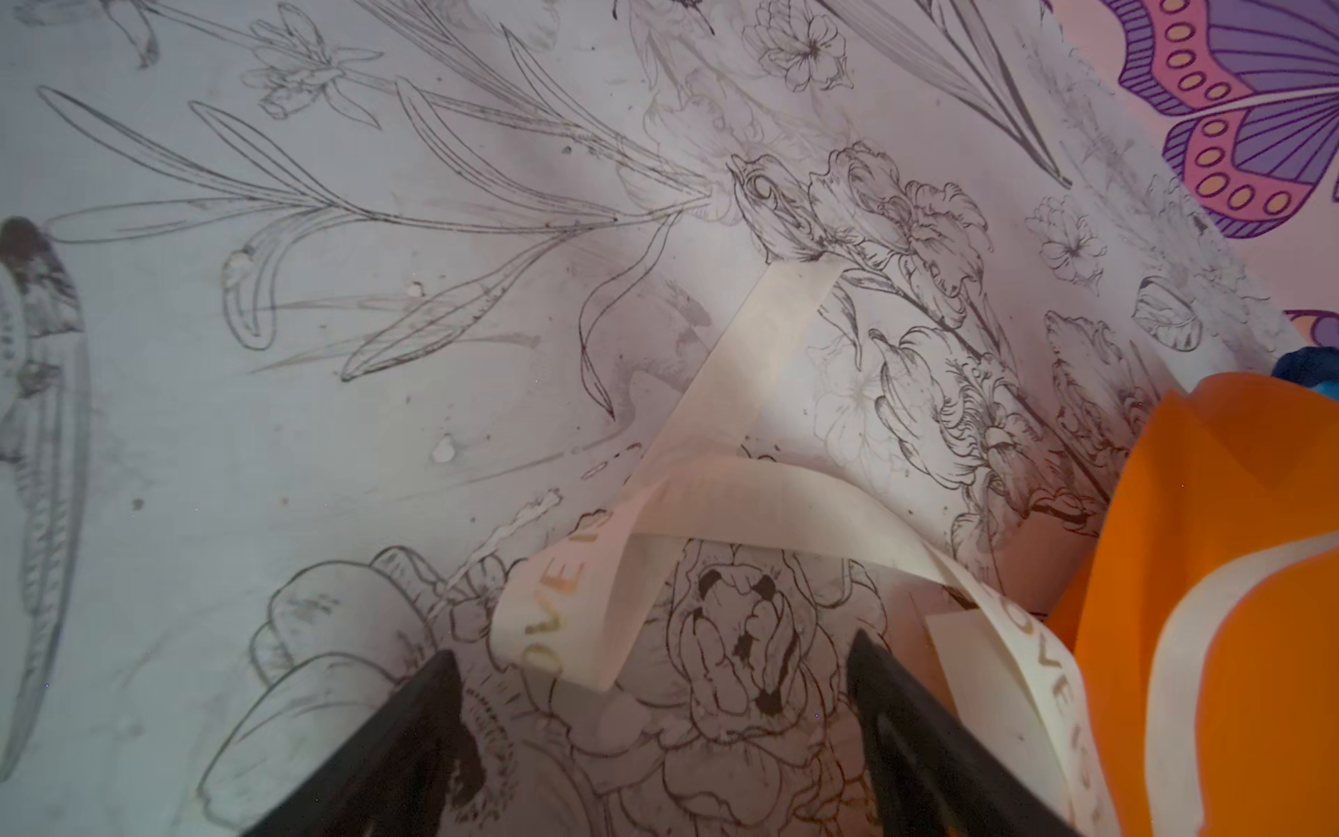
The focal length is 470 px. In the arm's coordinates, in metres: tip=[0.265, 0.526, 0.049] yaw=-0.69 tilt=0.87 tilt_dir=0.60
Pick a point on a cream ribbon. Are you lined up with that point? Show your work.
Cream ribbon: at (690, 460)
Going straight down, the gripper lands at: (614, 658)
Offset right in the image ~ 0.023 m
Offset up in the image ~ 0.052 m
Image right, in the arm's axes = (cos(yaw), sin(yaw)) = (cos(-0.69), sin(-0.69)) = (0.771, -0.637)
Image up, in the arm's axes = (-sin(yaw), cos(yaw)) = (0.637, 0.771)
Move = offset right * image right + offset up * image up = 0.023 * (0.771, -0.637) + 0.052 * (0.637, 0.771) = (0.051, 0.025) m
Target = tip + move = (0.265, 0.526) + (0.051, 0.025) = (0.316, 0.551) m
Distance to move = sqrt(0.051**2 + 0.025**2) = 0.057 m
Lined up (within 0.02 m)? 0.057 >= 0.02, so no
